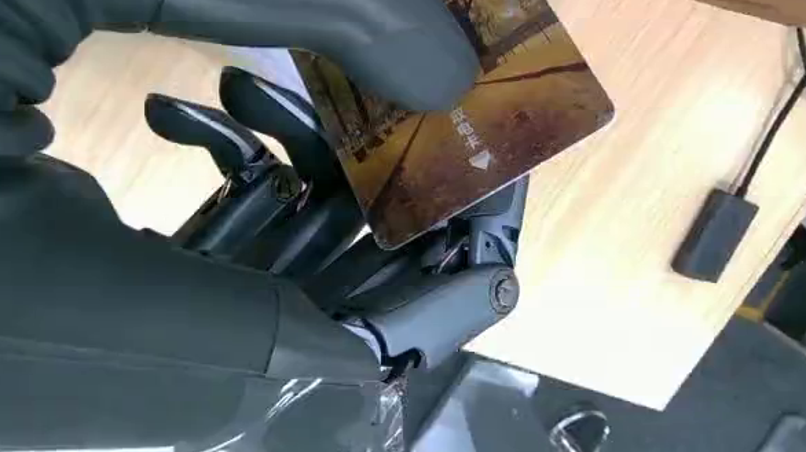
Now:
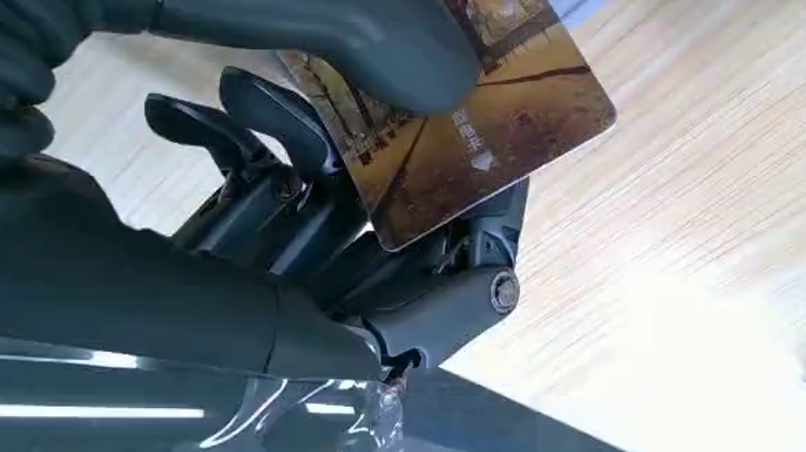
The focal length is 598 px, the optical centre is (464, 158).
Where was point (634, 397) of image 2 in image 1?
[555, 322]
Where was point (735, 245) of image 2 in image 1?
[581, 160]
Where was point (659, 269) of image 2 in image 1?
[538, 193]
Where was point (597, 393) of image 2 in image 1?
[527, 325]
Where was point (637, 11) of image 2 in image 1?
out of view
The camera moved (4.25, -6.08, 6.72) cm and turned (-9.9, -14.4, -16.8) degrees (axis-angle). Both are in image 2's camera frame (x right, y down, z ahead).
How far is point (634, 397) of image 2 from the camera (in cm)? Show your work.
In image 1: (555, 322)
Lens distortion: small
Corrected for the turn = (555, 322) rotated by (9.9, 14.4, 16.8) degrees = (671, 264)
Parallax in y = 264 - 397 = -133 px
Pixels from centre = 264 - 158 = 106 px
Depth = (focal length * move down - pixels from centre * move ahead) / parallax = (598 * (-6.08) - 106 * 6.72) / (-133) = (-3635.84 - 712.32) / (-133) = -4348.16 / (-133) = 32.7 cm
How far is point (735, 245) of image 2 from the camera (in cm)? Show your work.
In image 1: (581, 160)
Lens distortion: small
Corrected for the turn = (581, 160) rotated by (9.9, 14.4, 16.8) degrees = (759, 113)
Parallax in y = 113 - 245 = -132 px
Pixels from centre = 113 - 158 = -45 px
Depth = (focal length * move down - pixels from centre * move ahead) / parallax = (598 * (-6.08) - (-45) * 6.72) / (-132) = (-3635.84 - (-302.4)) / (-132) = -3333.44 / (-132) = 25.3 cm
